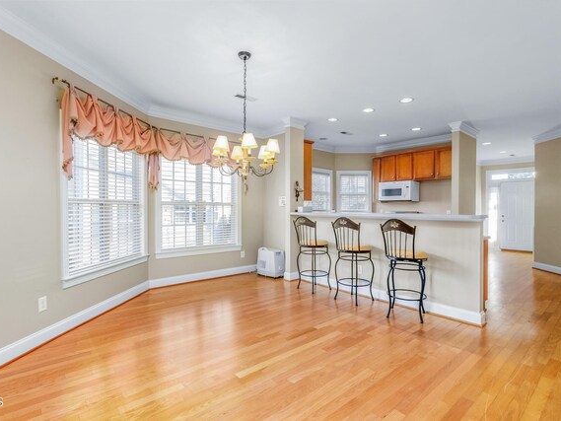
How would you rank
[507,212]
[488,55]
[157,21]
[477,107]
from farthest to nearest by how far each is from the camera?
[507,212] > [477,107] > [488,55] > [157,21]

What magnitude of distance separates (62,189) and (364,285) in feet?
11.2

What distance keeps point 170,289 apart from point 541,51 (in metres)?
5.01

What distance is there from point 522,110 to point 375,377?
173 inches

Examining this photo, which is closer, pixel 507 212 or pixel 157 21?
pixel 157 21

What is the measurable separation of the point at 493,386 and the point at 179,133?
14.7ft

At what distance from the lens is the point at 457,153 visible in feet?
16.1

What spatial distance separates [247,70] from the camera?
3102mm

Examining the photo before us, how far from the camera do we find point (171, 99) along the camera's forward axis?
12.9 ft

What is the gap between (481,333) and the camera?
2.77 metres

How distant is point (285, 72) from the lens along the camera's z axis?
3138mm

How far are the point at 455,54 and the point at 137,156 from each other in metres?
3.85

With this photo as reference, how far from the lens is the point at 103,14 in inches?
88.8

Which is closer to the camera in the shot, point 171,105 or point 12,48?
point 12,48

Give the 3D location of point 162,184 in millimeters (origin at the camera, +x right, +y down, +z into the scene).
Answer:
(-1726, -375, 4383)

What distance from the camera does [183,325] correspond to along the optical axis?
3001 mm

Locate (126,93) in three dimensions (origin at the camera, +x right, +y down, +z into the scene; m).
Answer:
(-1.88, -1.43, 3.67)

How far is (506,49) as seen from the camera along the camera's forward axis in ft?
8.60

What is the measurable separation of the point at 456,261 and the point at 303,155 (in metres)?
2.86

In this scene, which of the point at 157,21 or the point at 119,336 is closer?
the point at 157,21

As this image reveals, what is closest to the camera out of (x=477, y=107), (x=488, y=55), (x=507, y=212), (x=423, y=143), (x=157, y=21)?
(x=157, y=21)

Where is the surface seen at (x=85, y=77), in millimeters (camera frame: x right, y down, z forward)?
(-1991, -1359, 3078)

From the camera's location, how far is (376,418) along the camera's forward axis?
1672 millimetres
